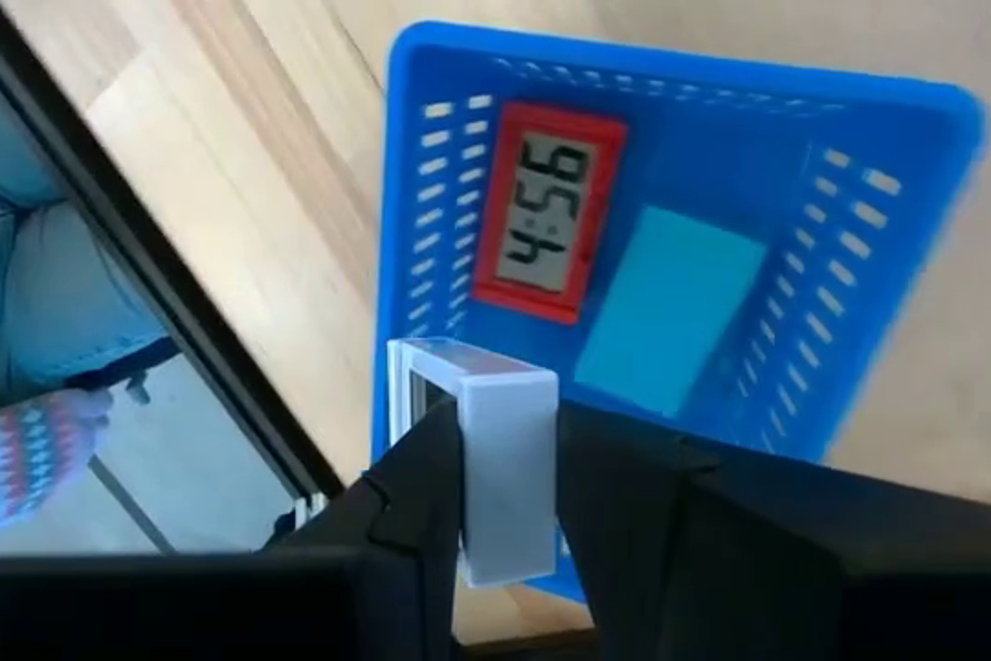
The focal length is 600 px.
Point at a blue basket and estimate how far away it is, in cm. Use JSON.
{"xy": [898, 221], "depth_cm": 11.6}
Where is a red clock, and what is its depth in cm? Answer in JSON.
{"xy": [540, 212], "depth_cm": 18.2}
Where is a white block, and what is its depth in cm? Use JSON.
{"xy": [503, 461], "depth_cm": 9.2}
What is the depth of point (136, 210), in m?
0.25
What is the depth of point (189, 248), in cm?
24.9
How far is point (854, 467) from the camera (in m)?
0.19
